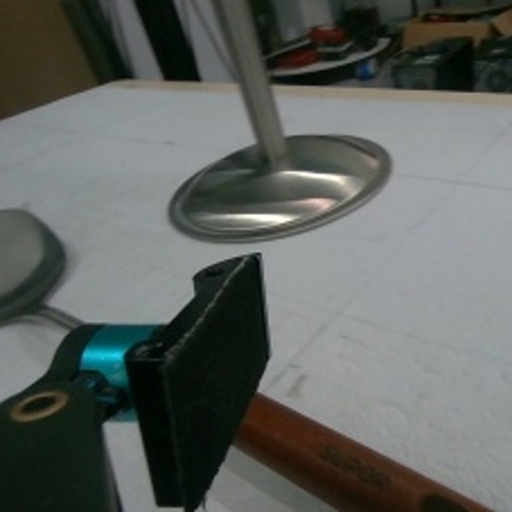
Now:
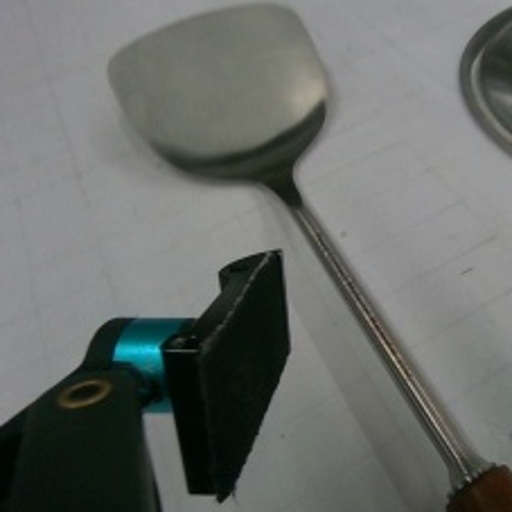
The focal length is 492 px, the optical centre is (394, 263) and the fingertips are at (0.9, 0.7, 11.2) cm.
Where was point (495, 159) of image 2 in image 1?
[198, 246]
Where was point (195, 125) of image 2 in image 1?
out of view
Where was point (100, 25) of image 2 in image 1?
out of view
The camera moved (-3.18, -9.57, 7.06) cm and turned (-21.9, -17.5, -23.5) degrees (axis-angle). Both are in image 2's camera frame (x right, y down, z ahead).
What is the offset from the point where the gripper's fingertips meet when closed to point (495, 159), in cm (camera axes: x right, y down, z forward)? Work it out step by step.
Match in image 1: (198, 246)
Lens distortion: small
With the camera's turn undone = (198, 246) rotated by (21.9, 17.5, 23.5) degrees = (406, 5)
Shift in y = 5 - 159 = -154 px
Pixels from centre = 5 - 263 = -258 px
Depth = (focal length * move down - pixels from centre * move ahead) / shift = (492 * (-9.57) - (-258) * 7.06) / (-154) = (-4708.44 - (-1821.48)) / (-154) = -2886.96 / (-154) = 18.7 cm
Right of the camera = (x - centre x) * depth / focal length = (495 - 394) * 18.7 / 492 = 3.8 cm
Down from the camera = (y - centre y) * depth / focal length = (159 - 263) * 18.7 / 492 = -4.0 cm
From the fingertips = (right, down, depth) - fingertips = (3.8, -4.0, 18.7) - (0.9, 0.7, 11.2) = (2.9, -4.7, 7.5) cm
Between the fingers? no
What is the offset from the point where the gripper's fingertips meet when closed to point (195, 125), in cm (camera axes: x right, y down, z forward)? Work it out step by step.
Match in image 1: out of view, so can't triangulate
Depth ≈ 19.9 cm
Right of the camera = (x - centre x) * depth / focal length = (195 - 394) * 19.9 / 492 = -8.0 cm
Down from the camera = (y - centre y) * depth / focal length = (125 - 263) * 19.9 / 492 = -5.6 cm
From the fingertips = (right, down, depth) - fingertips = (-8.0, -5.6, 19.9) - (0.9, 0.7, 11.2) = (-8.9, -6.3, 8.7) cm
Between the fingers? no
